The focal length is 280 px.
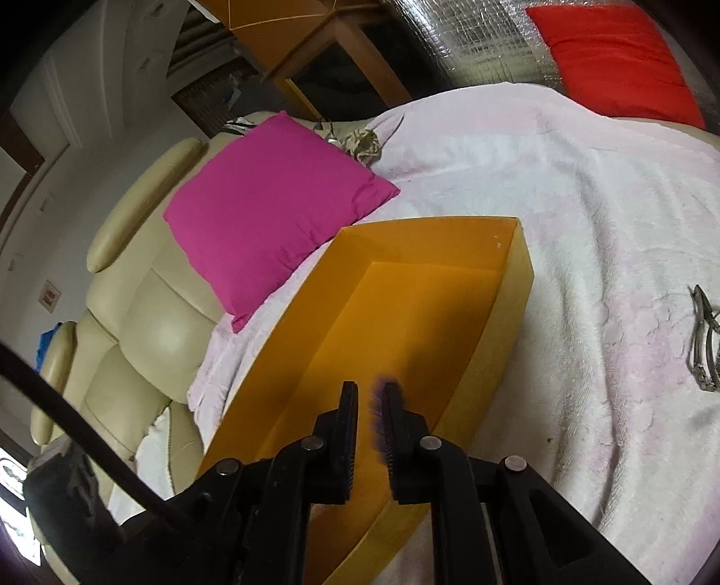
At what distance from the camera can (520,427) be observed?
145 mm

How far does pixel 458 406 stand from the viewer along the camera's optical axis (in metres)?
0.129

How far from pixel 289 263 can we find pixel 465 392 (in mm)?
379

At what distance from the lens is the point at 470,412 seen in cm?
14.1

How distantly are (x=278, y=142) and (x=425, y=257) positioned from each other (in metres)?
0.414

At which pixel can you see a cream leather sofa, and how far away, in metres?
[135, 324], 0.495 metres

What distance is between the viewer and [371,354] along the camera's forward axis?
246 millimetres

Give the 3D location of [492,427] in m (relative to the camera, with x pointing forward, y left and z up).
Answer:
(0.156, -0.084, -0.073)

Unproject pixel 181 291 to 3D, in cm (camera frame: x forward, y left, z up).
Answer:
(50.7, 40.0, 5.3)

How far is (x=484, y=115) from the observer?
35.3 centimetres

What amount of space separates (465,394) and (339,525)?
0.471 feet

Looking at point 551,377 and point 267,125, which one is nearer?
point 551,377

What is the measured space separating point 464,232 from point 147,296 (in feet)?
2.176

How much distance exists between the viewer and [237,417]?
251 mm

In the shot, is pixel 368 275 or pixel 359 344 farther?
pixel 368 275

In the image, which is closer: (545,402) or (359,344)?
(545,402)

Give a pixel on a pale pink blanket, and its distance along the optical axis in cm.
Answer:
(585,225), 18.4 cm

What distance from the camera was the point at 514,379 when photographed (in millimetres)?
166

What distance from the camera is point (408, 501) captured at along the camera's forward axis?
66 millimetres
